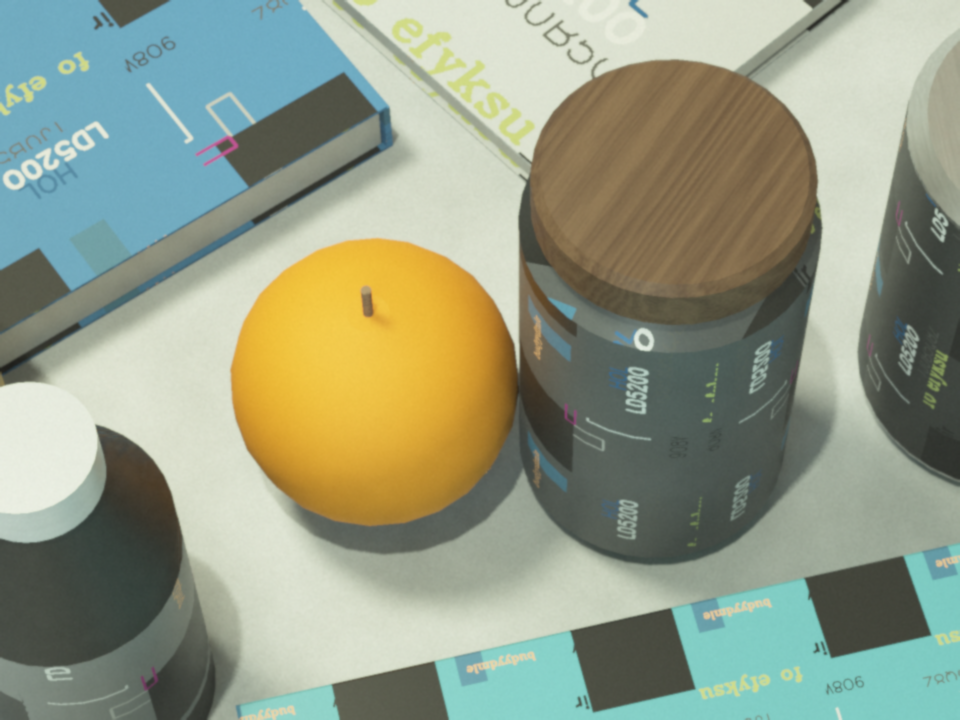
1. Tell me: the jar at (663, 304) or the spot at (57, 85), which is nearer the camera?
jar at (663, 304)
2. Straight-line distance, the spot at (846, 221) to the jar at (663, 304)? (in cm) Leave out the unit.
16.6
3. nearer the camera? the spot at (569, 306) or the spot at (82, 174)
spot at (569, 306)
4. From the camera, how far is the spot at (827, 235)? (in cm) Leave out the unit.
70.2
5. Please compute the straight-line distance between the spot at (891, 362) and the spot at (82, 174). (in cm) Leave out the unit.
21.5
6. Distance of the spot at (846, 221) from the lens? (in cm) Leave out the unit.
70.4
